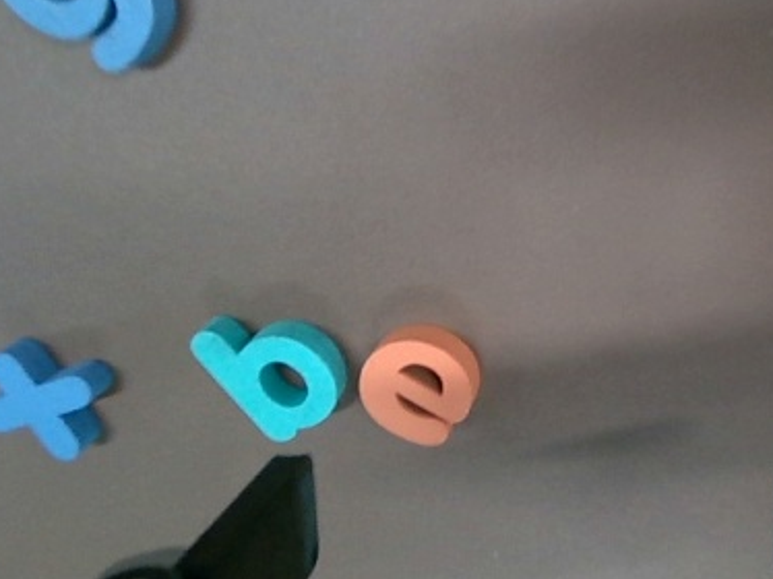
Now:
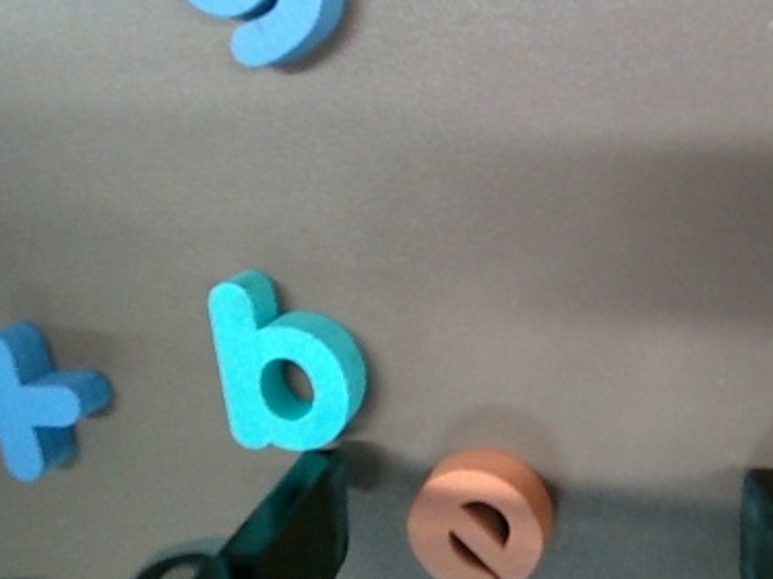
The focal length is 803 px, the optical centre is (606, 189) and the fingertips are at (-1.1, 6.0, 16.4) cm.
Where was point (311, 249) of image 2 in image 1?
[224, 204]
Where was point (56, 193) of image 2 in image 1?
[7, 225]
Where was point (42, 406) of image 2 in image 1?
[60, 397]
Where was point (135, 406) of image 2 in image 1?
[139, 378]
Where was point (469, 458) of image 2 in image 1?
[397, 334]
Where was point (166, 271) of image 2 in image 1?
[120, 262]
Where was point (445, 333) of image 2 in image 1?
[349, 241]
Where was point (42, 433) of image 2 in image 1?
[68, 418]
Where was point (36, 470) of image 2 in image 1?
[74, 449]
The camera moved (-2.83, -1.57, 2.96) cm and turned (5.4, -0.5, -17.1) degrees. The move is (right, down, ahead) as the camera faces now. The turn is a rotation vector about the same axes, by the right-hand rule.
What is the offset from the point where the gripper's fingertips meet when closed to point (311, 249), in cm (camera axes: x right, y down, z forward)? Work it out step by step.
Match in image 1: (224, 204)
Lens distortion: small
Corrected for the turn = (224, 204) rotated by (-5.4, 0.5, 17.1) degrees = (234, 167)
Parallax in y = 167 − 249 = -82 px
Pixels from centre = 167 − 189 = -22 px
Depth = (focal length × move down − pixels from centre × move ahead) ÷ parallax = (803 × (-1.57) − (-22) × 2.96) ÷ (-82) = (-1260.71 − (-65.12)) ÷ (-82) = -1195.59 ÷ (-82) = 14.6 cm
Right of the camera = (x − centre x) × depth ÷ focal length = (311 − 606) × 14.6 ÷ 803 = -5.4 cm
Down from the camera = (y − centre y) × depth ÷ focal length = (249 − 189) × 14.6 ÷ 803 = 1.1 cm
From the fingertips = (right, down, depth) − fingertips = (-5.4, 1.1, 14.6) − (-1.1, 6.0, 16.4) = (-4.3, -4.9, -1.8) cm
Would closing now pinch that exact spot? no
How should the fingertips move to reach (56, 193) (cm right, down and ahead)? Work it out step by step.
Match in image 1: (7, 225)
Lens distortion: small
Corrected for the turn = (7, 225) rotated by (-5.4, 0.5, 17.1) degrees = (23, 124)
Parallax in y = 124 − 193 = -69 px
Pixels from centre = 124 − 189 = -65 px
Depth = (focal length × move down − pixels from centre × move ahead) ÷ parallax = (803 × (-1.57) − (-65) × 2.96) ÷ (-69) = (-1260.71 − (-192.4)) ÷ (-69) = -1068.31 ÷ (-69) = 15.5 cm
Right of the camera ≈ -10.8 cm
Down from the camera ≈ 0.1 cm
From the fingertips = (right, down, depth) − fingertips = (-10.8, 0.1, 15.5) − (-1.1, 6.0, 16.4) = (-9.7, -5.9, -0.9) cm
Would closing now pinch that exact spot? no
